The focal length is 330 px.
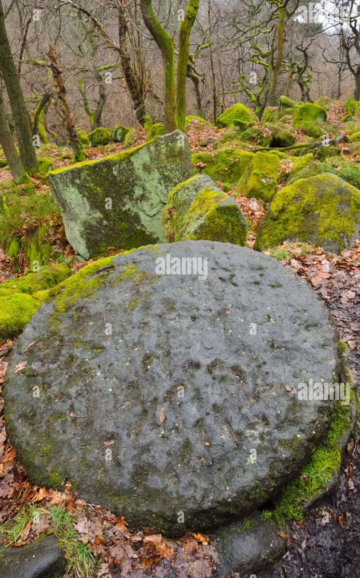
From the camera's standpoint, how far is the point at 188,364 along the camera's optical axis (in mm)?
3093

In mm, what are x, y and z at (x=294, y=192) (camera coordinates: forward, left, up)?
(6194, -2142, 1804)

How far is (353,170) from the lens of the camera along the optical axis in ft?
22.8

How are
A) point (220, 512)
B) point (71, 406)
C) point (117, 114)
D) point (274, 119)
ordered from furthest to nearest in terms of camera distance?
1. point (117, 114)
2. point (274, 119)
3. point (71, 406)
4. point (220, 512)

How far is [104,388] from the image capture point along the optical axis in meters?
3.08

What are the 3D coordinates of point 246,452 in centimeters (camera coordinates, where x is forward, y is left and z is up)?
(263, -53, -130)

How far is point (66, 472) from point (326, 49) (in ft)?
109

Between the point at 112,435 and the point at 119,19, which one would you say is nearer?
the point at 112,435

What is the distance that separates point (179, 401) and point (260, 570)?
135 centimetres

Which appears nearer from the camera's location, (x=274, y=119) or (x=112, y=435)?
(x=112, y=435)

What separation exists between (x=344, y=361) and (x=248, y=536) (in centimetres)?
181

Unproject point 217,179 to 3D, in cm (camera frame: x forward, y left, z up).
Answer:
(1009, -114, 333)

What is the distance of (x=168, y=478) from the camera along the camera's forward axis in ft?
8.51

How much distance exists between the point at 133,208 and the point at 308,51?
90.2 ft

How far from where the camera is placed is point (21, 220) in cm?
796

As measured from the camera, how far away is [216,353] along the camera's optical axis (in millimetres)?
3143

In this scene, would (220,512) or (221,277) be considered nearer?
(220,512)

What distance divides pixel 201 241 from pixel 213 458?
255 cm

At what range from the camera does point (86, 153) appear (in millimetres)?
14372

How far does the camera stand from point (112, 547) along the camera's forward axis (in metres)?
2.51

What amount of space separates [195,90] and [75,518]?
23104 mm

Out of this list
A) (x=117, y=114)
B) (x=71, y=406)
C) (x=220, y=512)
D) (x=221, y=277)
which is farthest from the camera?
(x=117, y=114)

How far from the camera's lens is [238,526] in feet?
8.56
